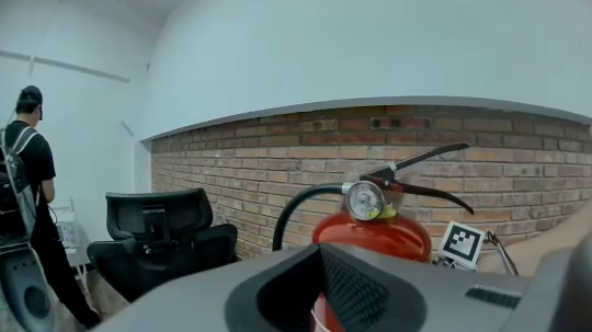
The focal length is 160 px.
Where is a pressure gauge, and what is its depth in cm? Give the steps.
Location: (364, 196)
Endpoints: (348, 201), (383, 201)
Span in the image = 383 - 348 = 35 px
Actual span ≈ 3.3 cm
Distance from the camera = focal length * actual span / span in the image = 160 * 3.3 / 35 = 15.1 cm
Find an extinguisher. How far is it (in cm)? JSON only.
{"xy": [368, 222], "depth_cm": 14.8}
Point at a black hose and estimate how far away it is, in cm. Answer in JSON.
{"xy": [320, 189], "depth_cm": 19.9}
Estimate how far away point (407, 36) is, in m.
0.440
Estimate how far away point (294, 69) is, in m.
0.586
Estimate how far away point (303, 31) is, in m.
0.571
